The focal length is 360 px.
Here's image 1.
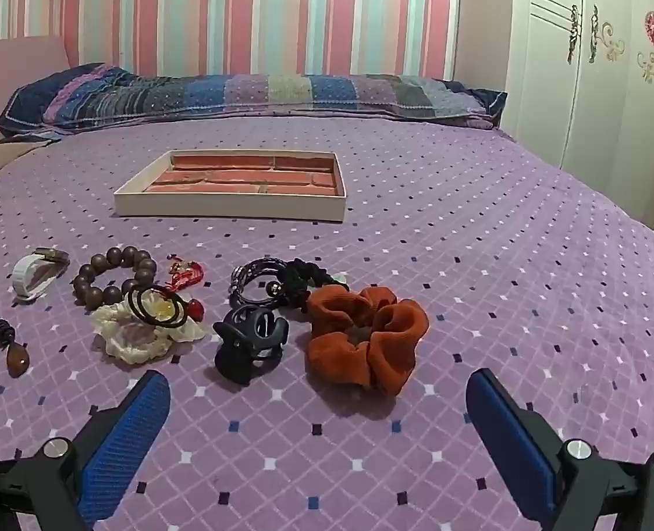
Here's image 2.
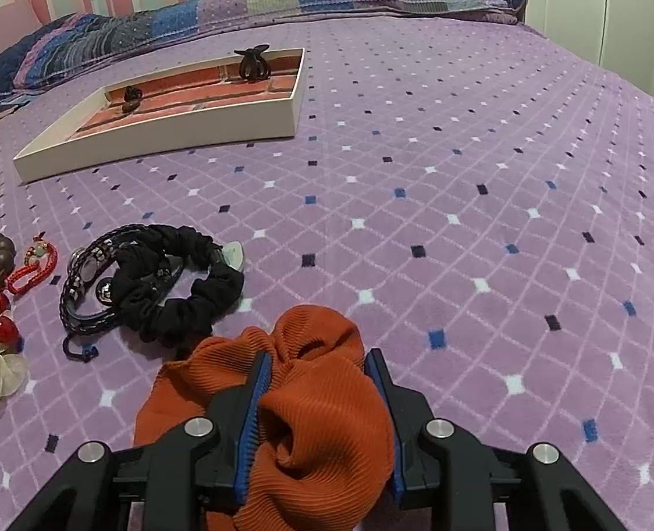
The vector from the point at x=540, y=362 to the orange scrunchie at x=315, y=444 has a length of 9.8 cm.
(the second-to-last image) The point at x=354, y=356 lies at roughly 21.7 cm from the camera.
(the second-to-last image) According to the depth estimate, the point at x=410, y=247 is 41.7 cm from the camera.
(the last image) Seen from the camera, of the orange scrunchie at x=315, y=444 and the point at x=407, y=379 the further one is the point at x=407, y=379.
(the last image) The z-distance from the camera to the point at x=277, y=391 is 8.5 cm.
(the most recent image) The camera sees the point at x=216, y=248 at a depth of 16.9 cm.
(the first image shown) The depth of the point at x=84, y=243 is 38.5 cm.
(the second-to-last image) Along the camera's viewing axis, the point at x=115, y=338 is 23.3 cm out.
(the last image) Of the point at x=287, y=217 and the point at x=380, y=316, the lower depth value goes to the point at x=380, y=316.
